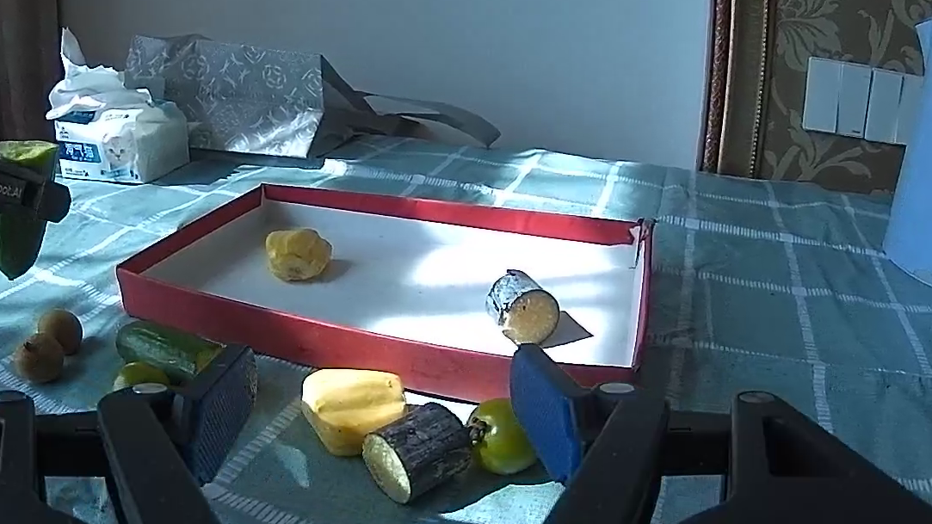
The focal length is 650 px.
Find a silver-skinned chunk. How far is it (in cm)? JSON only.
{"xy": [524, 305], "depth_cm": 34.4}
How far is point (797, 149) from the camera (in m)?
0.670
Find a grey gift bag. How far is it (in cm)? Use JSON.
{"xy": [240, 102], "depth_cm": 71.8}
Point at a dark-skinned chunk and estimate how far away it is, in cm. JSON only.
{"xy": [418, 452], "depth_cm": 24.0}
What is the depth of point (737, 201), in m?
0.581
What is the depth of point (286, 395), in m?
0.318
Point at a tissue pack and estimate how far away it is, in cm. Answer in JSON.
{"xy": [120, 137], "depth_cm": 63.5}
